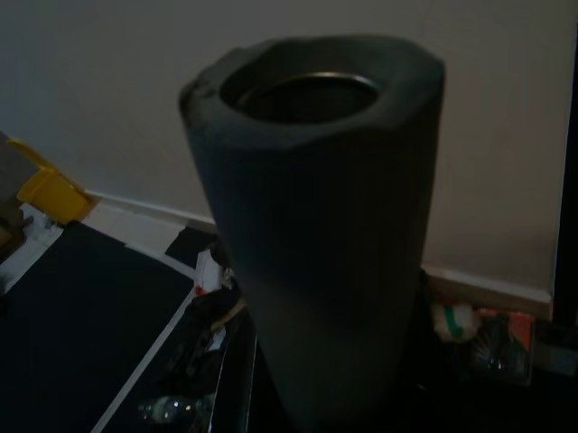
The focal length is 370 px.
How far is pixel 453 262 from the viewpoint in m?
0.460

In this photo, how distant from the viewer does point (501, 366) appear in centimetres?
41.5

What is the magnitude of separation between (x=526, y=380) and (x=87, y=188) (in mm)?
1134

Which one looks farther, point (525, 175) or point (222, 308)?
point (222, 308)

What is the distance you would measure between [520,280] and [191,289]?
58.4 cm

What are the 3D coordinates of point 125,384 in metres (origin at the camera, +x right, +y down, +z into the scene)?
(-0.313, 0.323, 0.686)

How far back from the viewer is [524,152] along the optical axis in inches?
11.69

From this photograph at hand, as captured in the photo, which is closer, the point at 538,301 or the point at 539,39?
the point at 539,39

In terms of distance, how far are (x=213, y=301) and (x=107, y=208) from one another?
1.949ft

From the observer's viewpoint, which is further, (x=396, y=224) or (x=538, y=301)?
(x=538, y=301)

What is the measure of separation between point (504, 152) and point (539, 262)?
15.2 cm

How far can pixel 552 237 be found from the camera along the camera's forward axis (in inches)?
13.76

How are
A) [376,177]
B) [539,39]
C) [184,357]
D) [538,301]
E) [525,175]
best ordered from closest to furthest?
[376,177] < [539,39] < [525,175] < [538,301] < [184,357]

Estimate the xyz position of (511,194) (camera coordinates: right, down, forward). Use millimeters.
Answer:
(201, -17, 335)

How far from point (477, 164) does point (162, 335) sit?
0.640 m

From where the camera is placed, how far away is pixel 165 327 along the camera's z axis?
2.385ft

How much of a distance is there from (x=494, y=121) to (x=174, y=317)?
2.151ft

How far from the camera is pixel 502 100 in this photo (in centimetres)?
27.2

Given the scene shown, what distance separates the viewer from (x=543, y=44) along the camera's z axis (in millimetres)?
233

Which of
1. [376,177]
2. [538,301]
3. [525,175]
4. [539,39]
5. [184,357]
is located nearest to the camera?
[376,177]

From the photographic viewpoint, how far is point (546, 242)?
35.7cm

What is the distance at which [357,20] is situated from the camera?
0.282 metres

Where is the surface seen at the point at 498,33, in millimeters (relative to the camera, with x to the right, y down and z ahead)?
(135, -117, 240)
